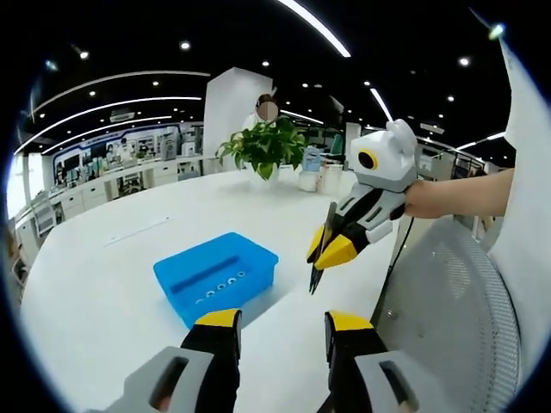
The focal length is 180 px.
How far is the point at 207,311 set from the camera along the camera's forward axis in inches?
7.28

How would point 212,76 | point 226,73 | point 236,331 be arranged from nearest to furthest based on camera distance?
point 236,331 → point 226,73 → point 212,76

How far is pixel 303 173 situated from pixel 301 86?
401.4 centimetres

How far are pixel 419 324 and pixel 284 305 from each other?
0.19 meters

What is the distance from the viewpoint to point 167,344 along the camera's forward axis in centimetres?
15.6

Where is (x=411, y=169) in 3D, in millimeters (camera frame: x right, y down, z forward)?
(145, -62, 165)

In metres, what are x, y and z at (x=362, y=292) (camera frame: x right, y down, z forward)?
(0.132, 0.119, 0.274)

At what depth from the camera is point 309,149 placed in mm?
768

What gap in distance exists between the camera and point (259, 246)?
296mm

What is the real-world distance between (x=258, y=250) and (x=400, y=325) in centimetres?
25.1

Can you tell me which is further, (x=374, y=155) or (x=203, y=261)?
(x=203, y=261)

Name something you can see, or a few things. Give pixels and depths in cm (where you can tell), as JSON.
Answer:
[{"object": "tweezers", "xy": [316, 274], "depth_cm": 20.7}, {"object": "grey mesh chair", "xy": [448, 318]}, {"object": "container", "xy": [249, 258], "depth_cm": 31.8}]

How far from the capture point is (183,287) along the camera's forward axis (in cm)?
24.9

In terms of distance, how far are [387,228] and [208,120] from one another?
3.90m

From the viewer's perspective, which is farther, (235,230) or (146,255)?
(235,230)

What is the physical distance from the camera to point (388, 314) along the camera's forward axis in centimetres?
22.5

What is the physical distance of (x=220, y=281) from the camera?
27.7cm

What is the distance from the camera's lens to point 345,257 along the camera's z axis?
186mm
